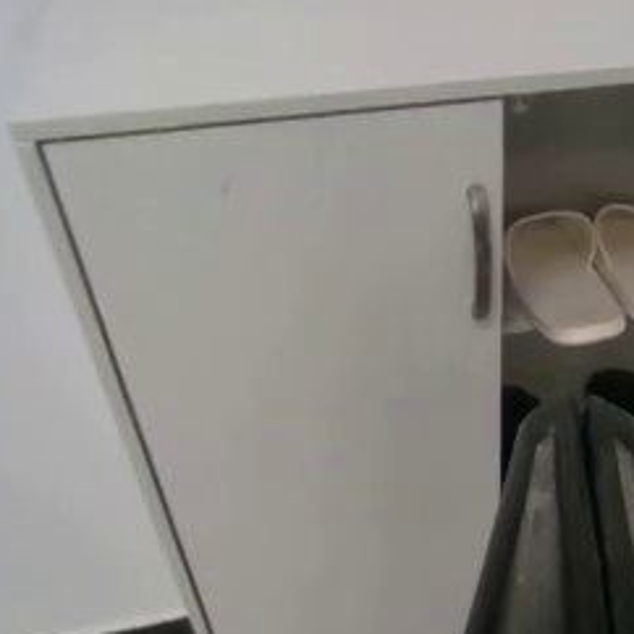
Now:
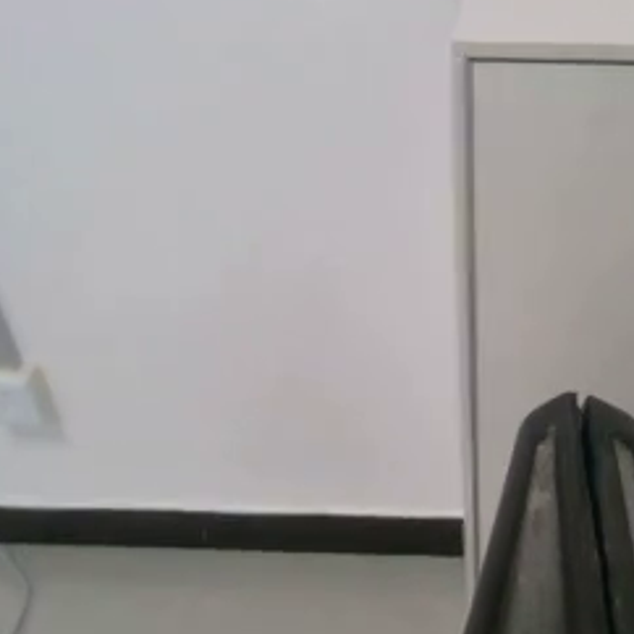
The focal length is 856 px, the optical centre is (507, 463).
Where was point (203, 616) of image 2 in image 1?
out of view
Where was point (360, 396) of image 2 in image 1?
[64, 507]
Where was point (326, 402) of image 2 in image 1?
[23, 521]
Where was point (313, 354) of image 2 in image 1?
out of view
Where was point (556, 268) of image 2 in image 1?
[216, 358]
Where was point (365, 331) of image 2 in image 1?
[49, 436]
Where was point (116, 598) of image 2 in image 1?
out of view
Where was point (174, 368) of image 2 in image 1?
out of view
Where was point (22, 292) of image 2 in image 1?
out of view
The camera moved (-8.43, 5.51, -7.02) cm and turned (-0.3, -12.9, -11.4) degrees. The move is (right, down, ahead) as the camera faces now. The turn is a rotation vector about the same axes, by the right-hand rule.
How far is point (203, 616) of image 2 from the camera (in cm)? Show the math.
Same point in image 1: out of view, so can't triangulate
Estimated depth: about 123.3 cm
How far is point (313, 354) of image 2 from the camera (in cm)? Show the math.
Same point in image 1: out of view, so can't triangulate
Estimated depth: about 109.7 cm
